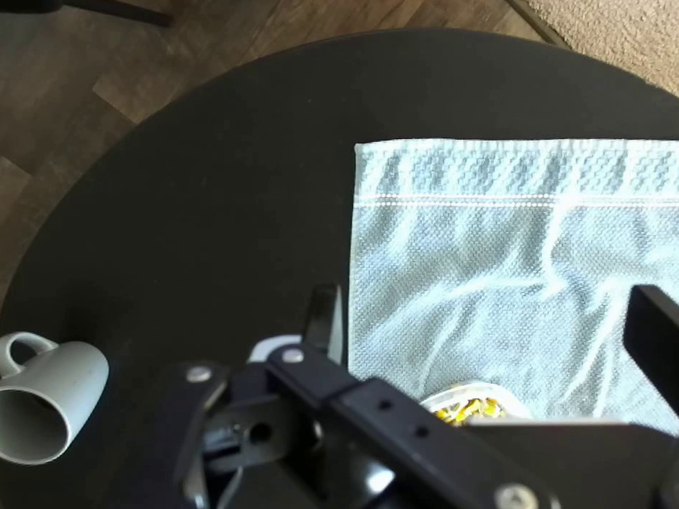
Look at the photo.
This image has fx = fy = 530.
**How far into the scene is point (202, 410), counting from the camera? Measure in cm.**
Looks like 9.9 cm.

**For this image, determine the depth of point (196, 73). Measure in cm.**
135.9 cm or so.

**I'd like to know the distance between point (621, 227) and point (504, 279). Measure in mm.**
Close to 132 mm.

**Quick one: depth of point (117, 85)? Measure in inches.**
That's 54.6 in.

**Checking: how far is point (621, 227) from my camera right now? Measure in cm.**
It's about 52.8 cm away.

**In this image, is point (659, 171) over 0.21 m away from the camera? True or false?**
true

